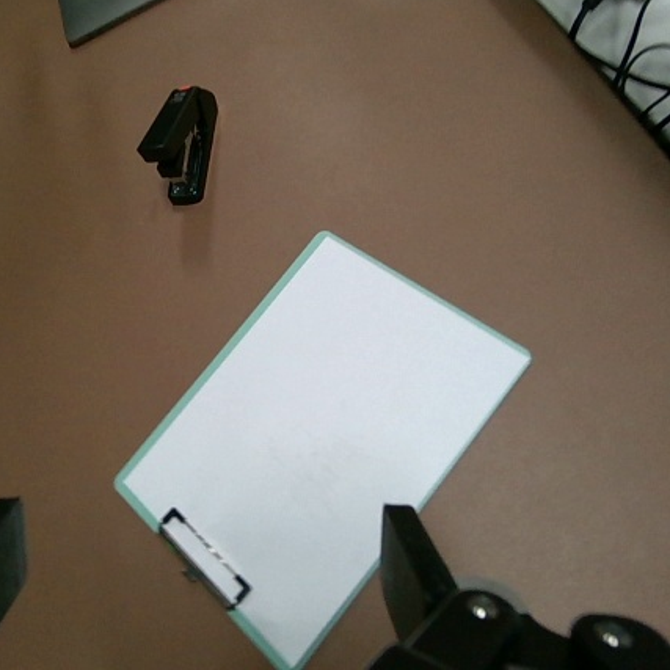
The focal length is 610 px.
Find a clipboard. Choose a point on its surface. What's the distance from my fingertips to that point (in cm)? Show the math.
Where the fingertips would meet: pixel (208, 517), depth: about 16.4 cm
Clipboard: pixel (336, 410), depth: about 51.1 cm
Ahead = object depth - fingertip depth = 51.1 - 16.4 = 34.7 cm
Right of the fingertips: about 8.5 cm
Down from the fingertips: about 3.6 cm
Total distance = sqrt(ahead^2 + right^2 + down^2) = sqrt(34.7^2 + 8.5^2 + 3.6^2) = 35.9 cm
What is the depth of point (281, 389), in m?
0.534
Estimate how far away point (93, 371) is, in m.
0.611
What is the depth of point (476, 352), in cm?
49.3
